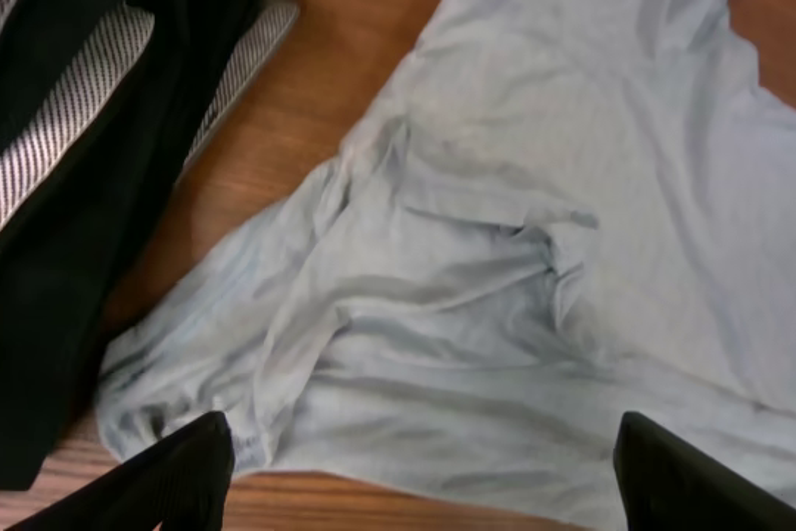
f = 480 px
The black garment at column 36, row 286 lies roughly 15 cm from the fingertips.
